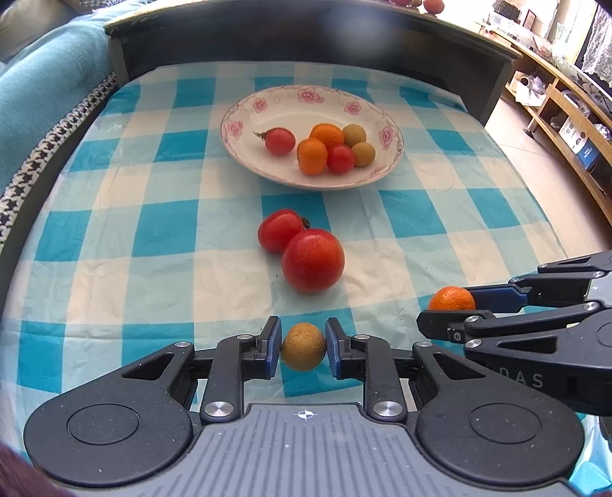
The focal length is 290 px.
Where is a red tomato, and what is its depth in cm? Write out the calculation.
Pixel: (279, 229)
Edges: (262, 246), (297, 212)
Size in pixels = √((297 - 262)² + (246 - 212)²) = 49 px
Real size ≈ 3.6 cm
Distance from the camera = focal length · real size / size in pixels = 290 · 3.6 / 49 = 21.3 cm
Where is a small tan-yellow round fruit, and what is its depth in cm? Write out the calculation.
Pixel: (303, 346)
Edges: (285, 335), (322, 360)
Size in pixels = √((322 - 285)² + (360 - 335)²) = 45 px
Real size ≈ 2.2 cm
Distance from the camera = focal length · real size / size in pixels = 290 · 2.2 / 45 = 14.2 cm
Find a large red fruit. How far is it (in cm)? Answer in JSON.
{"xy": [313, 260], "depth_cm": 18.1}
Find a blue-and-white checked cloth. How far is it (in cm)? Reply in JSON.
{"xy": [165, 229], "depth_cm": 21.7}
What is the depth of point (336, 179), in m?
0.254
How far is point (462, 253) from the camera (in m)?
0.234
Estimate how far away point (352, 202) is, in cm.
25.4
